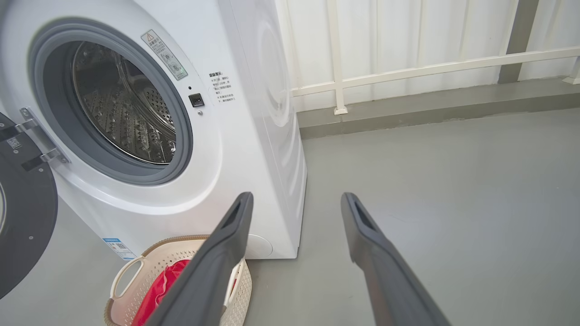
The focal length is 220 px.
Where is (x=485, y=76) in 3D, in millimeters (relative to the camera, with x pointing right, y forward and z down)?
(1147, 1231, -599)

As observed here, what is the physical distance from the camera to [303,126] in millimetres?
1275

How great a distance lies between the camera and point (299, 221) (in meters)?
0.704

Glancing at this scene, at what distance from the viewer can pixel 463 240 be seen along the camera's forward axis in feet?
1.946

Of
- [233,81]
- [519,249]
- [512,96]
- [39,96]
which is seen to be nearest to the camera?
[233,81]

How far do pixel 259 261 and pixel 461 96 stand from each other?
4.432 ft

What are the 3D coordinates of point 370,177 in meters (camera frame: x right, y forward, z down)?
(0.339, 0.905, -0.013)

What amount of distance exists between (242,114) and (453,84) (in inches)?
57.13

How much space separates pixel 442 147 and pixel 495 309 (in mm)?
703

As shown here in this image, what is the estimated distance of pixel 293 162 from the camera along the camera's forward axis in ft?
2.357

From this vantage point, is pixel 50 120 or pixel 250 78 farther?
pixel 50 120

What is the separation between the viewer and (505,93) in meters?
1.110

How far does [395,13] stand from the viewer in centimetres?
107.7

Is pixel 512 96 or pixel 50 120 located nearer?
pixel 50 120

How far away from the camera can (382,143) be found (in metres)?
1.093

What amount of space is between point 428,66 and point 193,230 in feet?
4.522

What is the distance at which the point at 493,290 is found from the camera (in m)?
0.476

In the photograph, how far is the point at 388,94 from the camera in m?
1.358

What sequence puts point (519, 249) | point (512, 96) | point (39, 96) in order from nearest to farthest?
1. point (39, 96)
2. point (519, 249)
3. point (512, 96)

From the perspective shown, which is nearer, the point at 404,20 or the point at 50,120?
the point at 50,120

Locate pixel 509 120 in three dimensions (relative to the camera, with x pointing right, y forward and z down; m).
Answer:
(1.077, 1.026, -0.289)

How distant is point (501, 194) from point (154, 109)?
4.109ft

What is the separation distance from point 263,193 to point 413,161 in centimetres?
73.1
